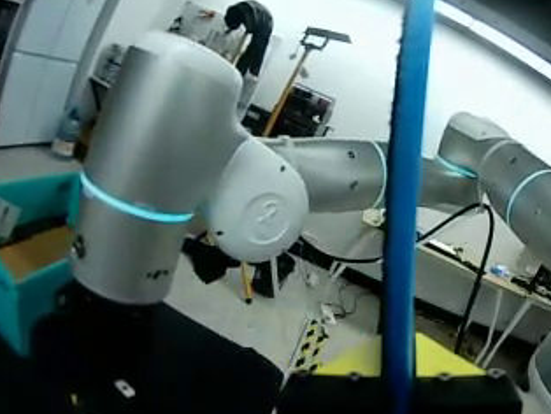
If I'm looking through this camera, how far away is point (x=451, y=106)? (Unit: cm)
About 274.9 cm.

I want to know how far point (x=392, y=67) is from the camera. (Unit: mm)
About 2860 mm.

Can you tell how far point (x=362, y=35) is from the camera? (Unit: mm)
About 2903 mm.

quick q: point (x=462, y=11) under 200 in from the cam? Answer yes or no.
Yes.

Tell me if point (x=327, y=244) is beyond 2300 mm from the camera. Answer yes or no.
Yes.

